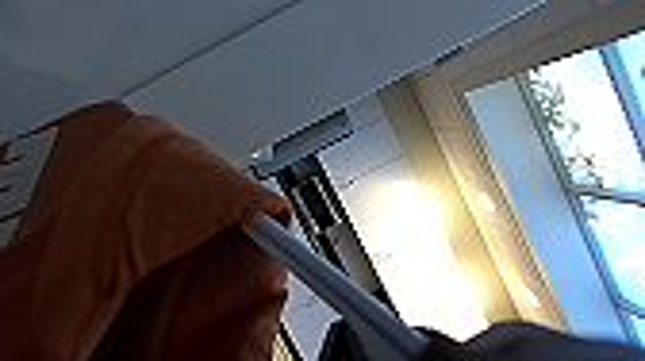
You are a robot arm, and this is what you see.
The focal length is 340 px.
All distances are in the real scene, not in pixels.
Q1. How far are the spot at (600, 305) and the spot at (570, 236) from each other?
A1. 0.94 m.

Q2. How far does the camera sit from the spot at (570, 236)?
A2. 3.58 m.

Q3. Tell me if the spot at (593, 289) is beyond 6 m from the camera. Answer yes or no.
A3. No.

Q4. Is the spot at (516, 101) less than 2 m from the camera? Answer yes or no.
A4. No.

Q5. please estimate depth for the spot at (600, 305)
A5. 3.77 m.

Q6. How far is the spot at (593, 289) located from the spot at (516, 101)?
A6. 2.30 m.

